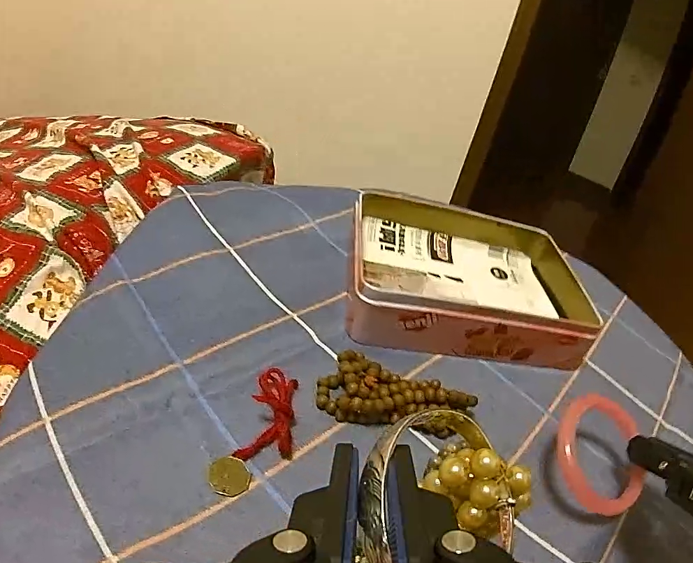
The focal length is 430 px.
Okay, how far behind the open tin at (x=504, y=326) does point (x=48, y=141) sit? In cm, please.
22.8
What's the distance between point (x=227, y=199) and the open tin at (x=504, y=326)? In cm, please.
27.8
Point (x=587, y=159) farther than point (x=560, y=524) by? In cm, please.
261.5
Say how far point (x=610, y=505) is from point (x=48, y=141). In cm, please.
77.8
